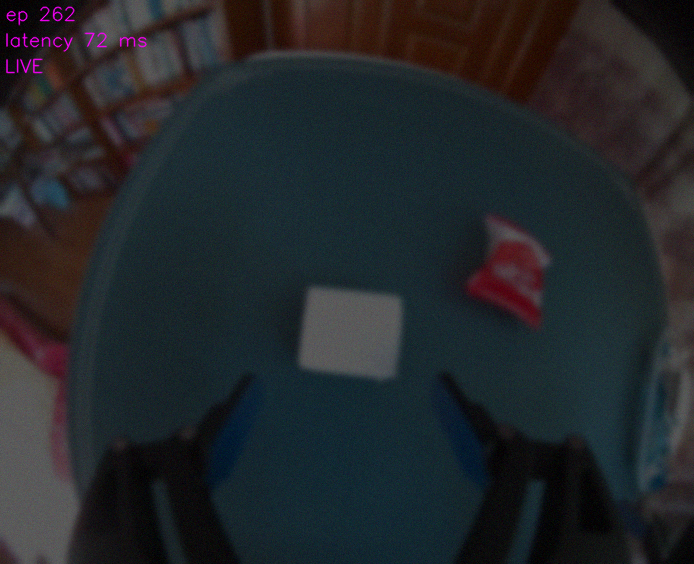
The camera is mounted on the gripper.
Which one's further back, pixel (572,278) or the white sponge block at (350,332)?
pixel (572,278)
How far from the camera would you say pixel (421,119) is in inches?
8.5
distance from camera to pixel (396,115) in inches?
8.5
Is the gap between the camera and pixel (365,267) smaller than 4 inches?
nope
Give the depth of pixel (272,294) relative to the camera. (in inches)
6.5
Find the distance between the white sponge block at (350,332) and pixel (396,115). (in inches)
8.8
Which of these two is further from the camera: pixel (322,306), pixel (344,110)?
pixel (344,110)
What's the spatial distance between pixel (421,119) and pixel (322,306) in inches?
8.7
